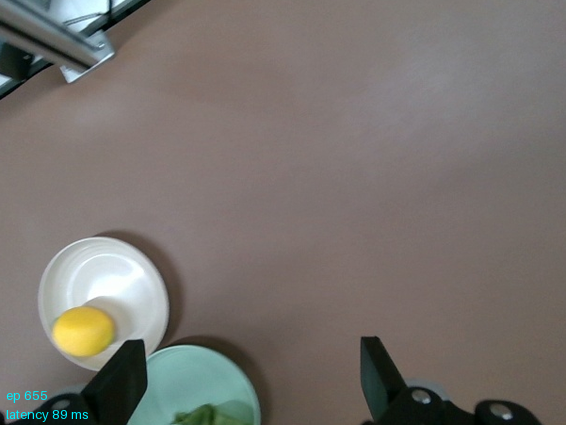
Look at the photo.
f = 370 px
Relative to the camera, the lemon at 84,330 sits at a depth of 47.6 centimeters.
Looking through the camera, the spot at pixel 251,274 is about 51.8 centimeters away.
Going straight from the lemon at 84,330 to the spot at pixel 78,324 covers 1.1 centimeters.
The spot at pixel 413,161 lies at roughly 48.2 centimeters from the camera.
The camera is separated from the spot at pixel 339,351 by 51.5 centimeters.
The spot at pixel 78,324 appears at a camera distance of 47.6 centimeters.
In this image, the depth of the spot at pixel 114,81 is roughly 51.5 centimeters.
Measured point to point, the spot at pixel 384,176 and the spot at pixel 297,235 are 14.2 centimeters apart.
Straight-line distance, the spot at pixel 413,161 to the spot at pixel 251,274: 26.9 centimeters.
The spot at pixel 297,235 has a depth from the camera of 50.7 centimeters.
